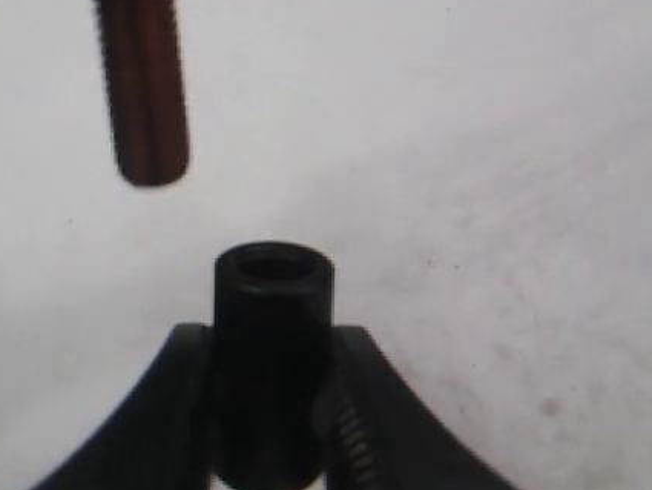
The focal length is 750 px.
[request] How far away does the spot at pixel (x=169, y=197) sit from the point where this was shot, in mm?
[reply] 438
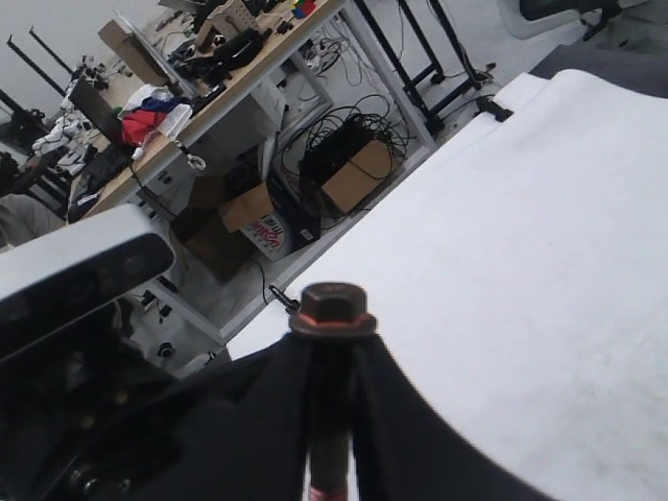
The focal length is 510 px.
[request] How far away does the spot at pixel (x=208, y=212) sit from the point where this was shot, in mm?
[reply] 2186
